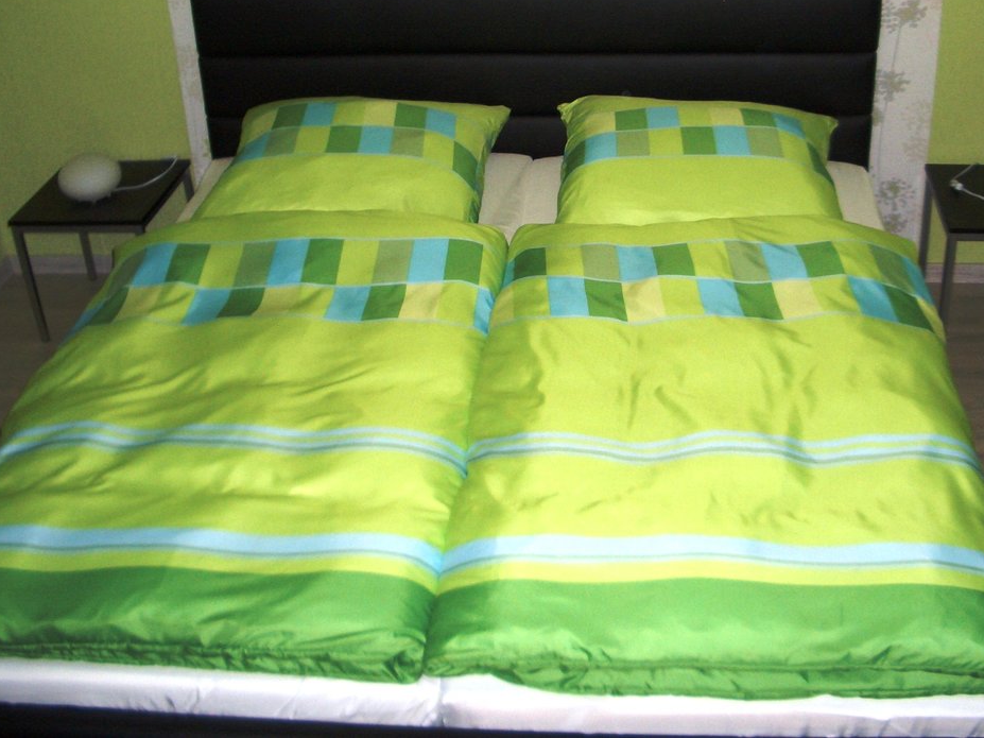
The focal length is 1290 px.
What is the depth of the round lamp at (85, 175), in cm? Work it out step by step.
Opposite edges: (56, 178), (121, 178)
Real size ≈ 17.7 cm
Size in pixels = 121 − 56 = 65 px
Depth = focal length × real size ÷ size in pixels = 1290 × 17.7 ÷ 65 = 351.3 cm
